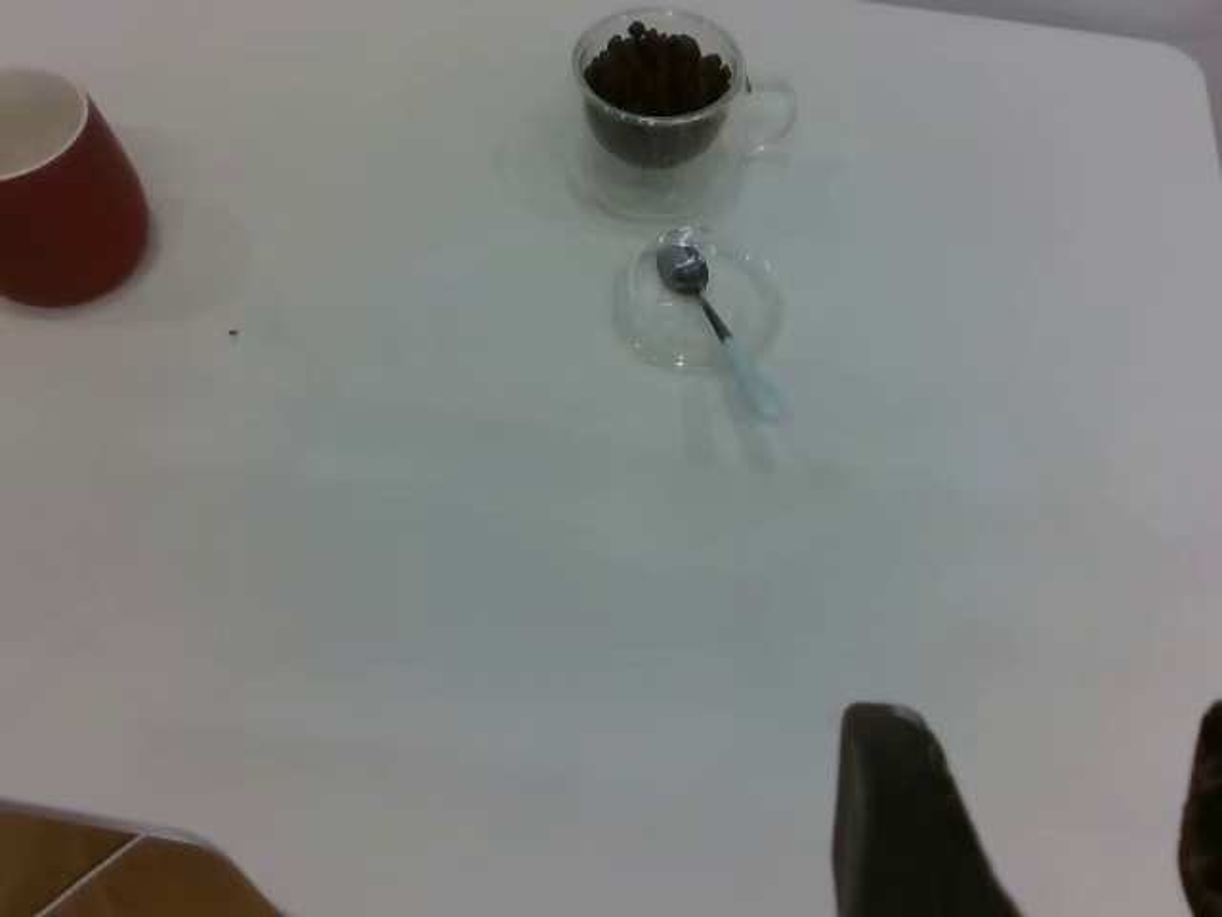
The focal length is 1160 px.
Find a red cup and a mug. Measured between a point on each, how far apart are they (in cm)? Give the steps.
Red cup: pixel (73, 209), depth ≈ 53.9 cm
Mug: pixel (642, 167), depth ≈ 58.5 cm
Gap in the image plane ≈ 26.5 cm
Depth gap = 58.5 - 53.9 = 4.6 cm
Total distance = √(gap in the image plane² + depth gap²) = √(26.5² + 4.6²) = 26.9 cm
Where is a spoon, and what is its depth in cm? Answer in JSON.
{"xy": [680, 262], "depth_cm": 59.5}
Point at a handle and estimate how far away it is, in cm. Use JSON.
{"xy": [766, 400], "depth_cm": 55.9}
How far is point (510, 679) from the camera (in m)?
0.481
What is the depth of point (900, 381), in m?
0.567
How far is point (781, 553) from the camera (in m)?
0.516
